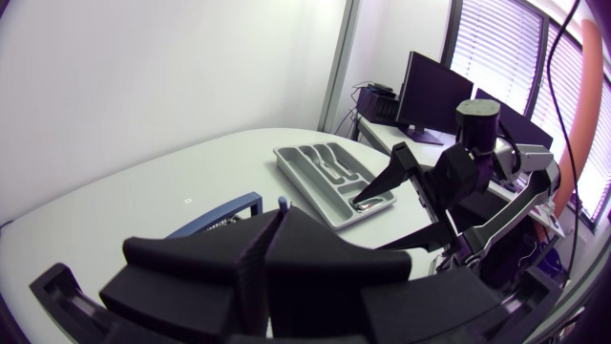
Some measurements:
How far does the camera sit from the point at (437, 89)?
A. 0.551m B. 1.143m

B

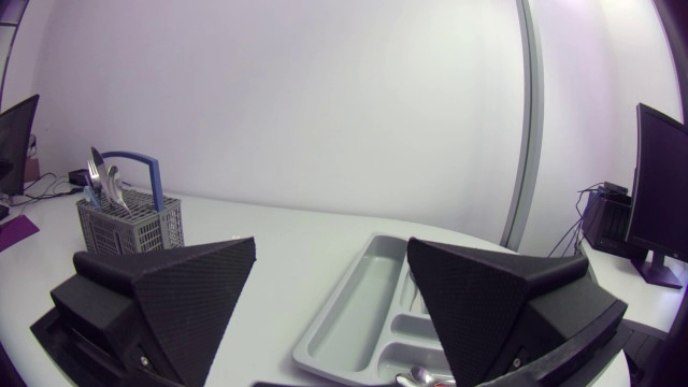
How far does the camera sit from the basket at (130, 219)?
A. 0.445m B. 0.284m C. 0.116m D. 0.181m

B

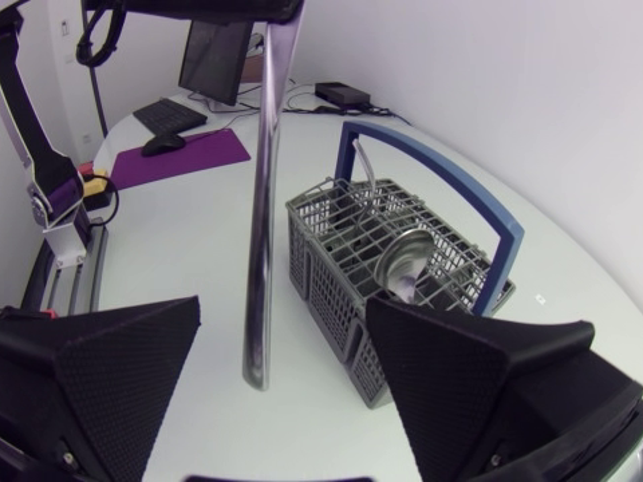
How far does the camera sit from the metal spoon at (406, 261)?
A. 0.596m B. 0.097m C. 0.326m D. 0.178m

D

